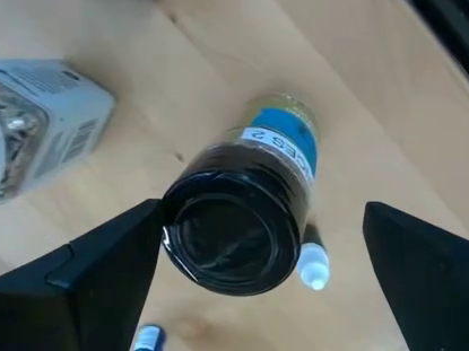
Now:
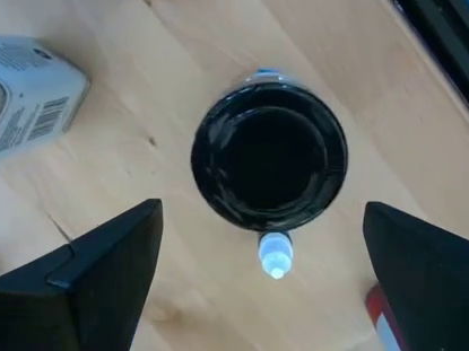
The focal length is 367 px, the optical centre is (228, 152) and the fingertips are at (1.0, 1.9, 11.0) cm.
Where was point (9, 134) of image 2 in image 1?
[48, 159]
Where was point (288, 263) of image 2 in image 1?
[326, 273]
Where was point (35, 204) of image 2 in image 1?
[61, 226]
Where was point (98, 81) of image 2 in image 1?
[124, 99]
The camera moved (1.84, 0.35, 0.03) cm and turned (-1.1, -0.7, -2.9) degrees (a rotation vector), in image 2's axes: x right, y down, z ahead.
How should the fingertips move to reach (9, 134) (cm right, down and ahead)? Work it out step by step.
In image 1: (48, 159)
Lens distortion: small
Without the rotation = (48, 159) rotated by (1.1, 0.7, 2.9) degrees = (54, 143)
Shift in x = 54 − 9 = 45 px
Pixels from centre = 54 − 228 = -174 px
Depth = (focal length × move right − pixels from centre × move ahead) ÷ shift = (367 × 1.84 − (-174) × 0.03) ÷ 45 = (675.28 − (-5.22)) ÷ 45 = 680.5 ÷ 45 = 15.1 cm
Right of the camera = (x − centre x) × depth ÷ focal length = (9 − 228) × 15.1 ÷ 367 = -9.0 cm
Down from the camera = (y − centre y) × depth ÷ focal length = (134 − 152) × 15.1 ÷ 367 = -0.7 cm
From the fingertips = (right, down, depth) − fingertips = (-9.0, -0.7, 15.1) − (1.0, 1.9, 11.0) = (-10.0, -2.6, 4.1) cm
Would the fingertips close on that exact spot? no
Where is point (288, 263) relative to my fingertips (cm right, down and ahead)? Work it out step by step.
In image 1: (326, 273)
Lens distortion: small
Without the rotation = (326, 273) rotated by (1.1, 0.7, 2.9) degrees = (324, 271)
Shift in x = 324 − 288 = 36 px
Pixels from centre = 324 − 228 = 96 px
Depth = (focal length × move right − pixels from centre × move ahead) ÷ shift = (367 × 1.84 − 96 × 0.03) ÷ 36 = (675.28 − 2.88) ÷ 36 = 672.4 ÷ 36 = 18.7 cm
Right of the camera = (x − centre x) × depth ÷ focal length = (288 − 228) × 18.7 ÷ 367 = 3.1 cm
Down from the camera = (y − centre y) × depth ÷ focal length = (263 − 152) × 18.7 ÷ 367 = 5.7 cm
From the fingertips = (right, down, depth) − fingertips = (3.1, 5.7, 18.7) − (1.0, 1.9, 11.0) = (2.1, 3.8, 7.7) cm
Would the fingertips close on that exact spot? no
